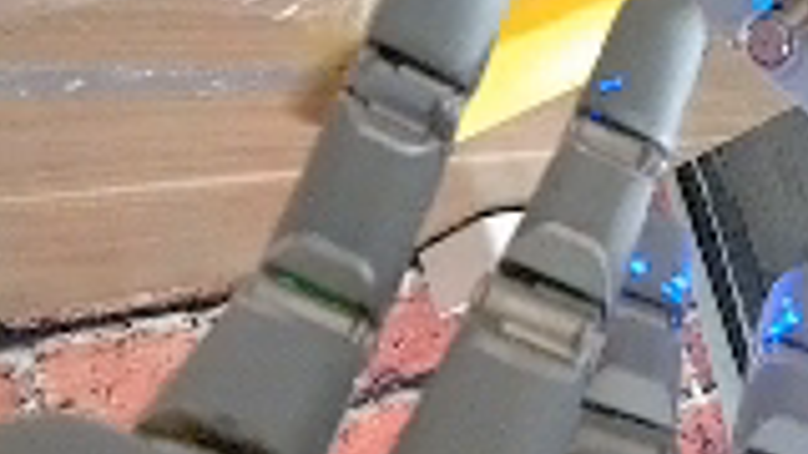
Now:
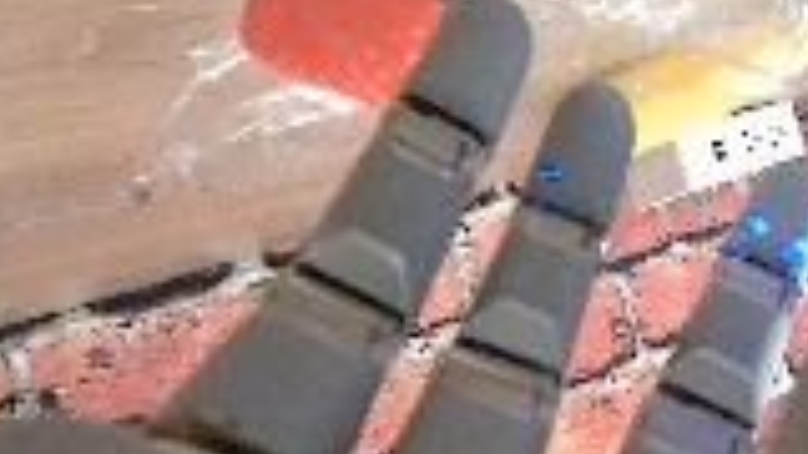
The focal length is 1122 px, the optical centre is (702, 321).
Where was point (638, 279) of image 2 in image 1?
hidden
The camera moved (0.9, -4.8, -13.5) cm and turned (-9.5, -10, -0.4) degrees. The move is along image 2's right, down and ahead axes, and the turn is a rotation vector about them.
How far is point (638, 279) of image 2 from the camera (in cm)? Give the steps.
Same point in image 1: hidden, so can't triangulate
Depth ≈ 91.3 cm
